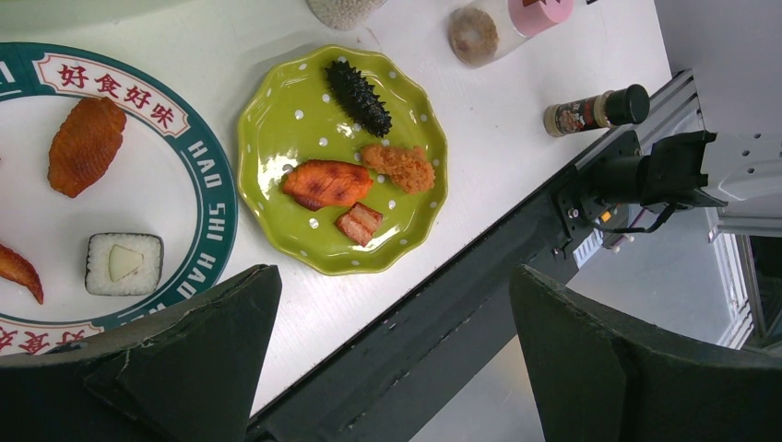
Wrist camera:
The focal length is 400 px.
> What's the actual width across the black-capped spice bottle in cm?
3.4 cm.
> Estimate how far from the lens the green dotted plate @ (297, 128) is. [cm]
33.2 cm.
> The black-capped spice bottle and the sushi roll: which of them is farther from the lens?
The black-capped spice bottle.
